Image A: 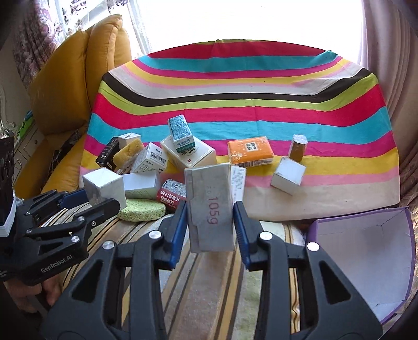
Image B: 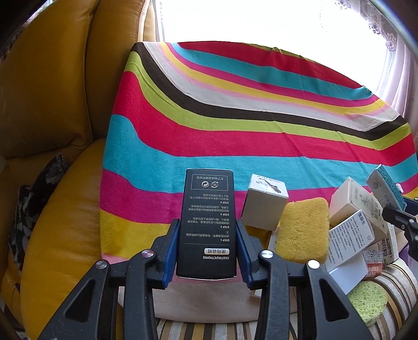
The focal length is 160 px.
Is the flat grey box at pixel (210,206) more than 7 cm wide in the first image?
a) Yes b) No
b)
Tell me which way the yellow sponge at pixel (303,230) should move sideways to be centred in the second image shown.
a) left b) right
a)
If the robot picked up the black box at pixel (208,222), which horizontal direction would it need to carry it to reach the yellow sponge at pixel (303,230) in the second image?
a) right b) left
a)
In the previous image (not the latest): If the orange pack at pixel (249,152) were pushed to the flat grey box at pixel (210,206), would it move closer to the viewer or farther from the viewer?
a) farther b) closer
b)
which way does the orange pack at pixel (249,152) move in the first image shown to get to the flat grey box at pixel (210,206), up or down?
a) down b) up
a)
